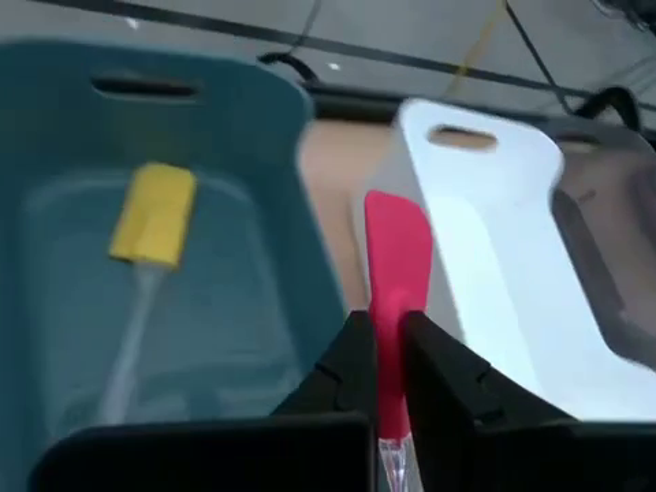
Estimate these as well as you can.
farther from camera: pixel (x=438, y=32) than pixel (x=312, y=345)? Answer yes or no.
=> yes
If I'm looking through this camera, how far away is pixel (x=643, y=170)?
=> approx. 37.3 centimeters
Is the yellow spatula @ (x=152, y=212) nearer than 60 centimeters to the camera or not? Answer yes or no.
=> yes
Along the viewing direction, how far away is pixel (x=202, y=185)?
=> approx. 25.9 centimeters
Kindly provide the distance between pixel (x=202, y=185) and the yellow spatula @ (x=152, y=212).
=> approx. 3.7 centimeters
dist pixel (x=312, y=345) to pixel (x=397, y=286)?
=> approx. 11.9 centimeters
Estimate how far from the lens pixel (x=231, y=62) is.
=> approx. 20.9 centimeters
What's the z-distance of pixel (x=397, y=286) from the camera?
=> approx. 10.9 centimeters
